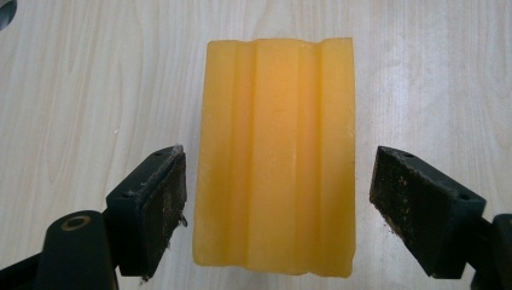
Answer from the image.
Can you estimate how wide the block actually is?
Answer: 2.7 inches
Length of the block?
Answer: 4.1 inches
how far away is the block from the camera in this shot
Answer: 4.5 inches
